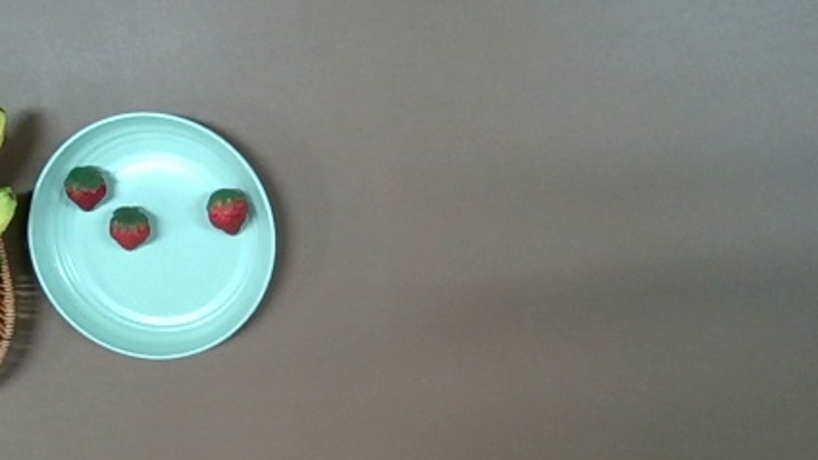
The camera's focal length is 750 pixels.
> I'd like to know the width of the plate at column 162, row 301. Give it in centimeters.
19.8 cm
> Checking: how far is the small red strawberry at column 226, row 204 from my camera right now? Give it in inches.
22.4 in
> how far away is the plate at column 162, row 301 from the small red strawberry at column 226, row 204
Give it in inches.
4.3 in
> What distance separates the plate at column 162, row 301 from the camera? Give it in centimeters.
62.2 cm
